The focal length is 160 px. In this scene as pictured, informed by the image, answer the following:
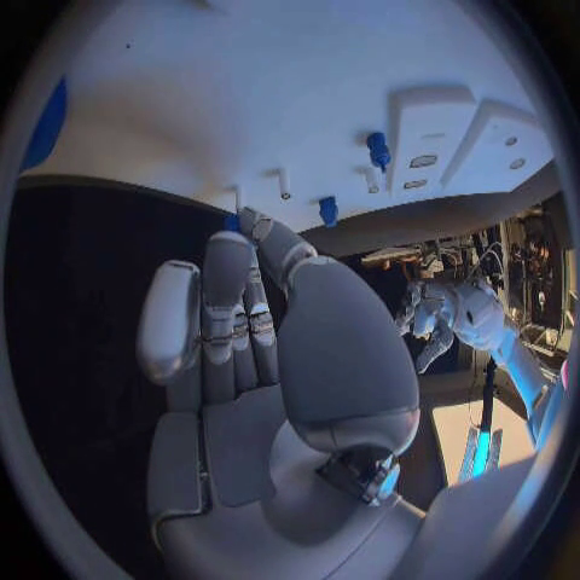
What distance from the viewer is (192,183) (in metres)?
0.101

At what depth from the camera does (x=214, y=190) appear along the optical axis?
0.119 meters

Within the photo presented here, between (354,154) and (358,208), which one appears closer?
(354,154)

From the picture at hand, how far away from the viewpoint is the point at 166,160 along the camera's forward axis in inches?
2.81

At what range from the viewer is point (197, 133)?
65 mm

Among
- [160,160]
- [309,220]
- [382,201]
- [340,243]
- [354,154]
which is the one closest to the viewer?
[160,160]

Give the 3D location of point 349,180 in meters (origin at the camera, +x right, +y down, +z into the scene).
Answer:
(0.061, -0.083, 0.135)

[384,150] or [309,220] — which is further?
[309,220]

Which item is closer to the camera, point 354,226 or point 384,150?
point 384,150

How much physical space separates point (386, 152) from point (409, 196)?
0.111 m

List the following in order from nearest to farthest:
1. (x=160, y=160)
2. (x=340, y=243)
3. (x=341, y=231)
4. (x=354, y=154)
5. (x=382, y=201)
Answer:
(x=160, y=160) → (x=354, y=154) → (x=382, y=201) → (x=341, y=231) → (x=340, y=243)

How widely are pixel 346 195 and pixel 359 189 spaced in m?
0.017

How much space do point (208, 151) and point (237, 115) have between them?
0.094ft

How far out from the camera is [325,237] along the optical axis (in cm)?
32.7

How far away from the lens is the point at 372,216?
22.8cm

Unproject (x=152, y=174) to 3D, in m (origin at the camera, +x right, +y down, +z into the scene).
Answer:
(-0.091, -0.063, 0.077)

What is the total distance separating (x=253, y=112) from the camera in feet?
0.209

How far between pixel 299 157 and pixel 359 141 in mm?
45

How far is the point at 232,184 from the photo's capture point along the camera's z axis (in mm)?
119

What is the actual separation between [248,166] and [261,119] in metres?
0.038

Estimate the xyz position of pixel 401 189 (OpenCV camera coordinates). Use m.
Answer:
(0.122, -0.084, 0.132)

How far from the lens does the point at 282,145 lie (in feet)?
0.297

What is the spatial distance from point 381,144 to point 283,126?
66 millimetres
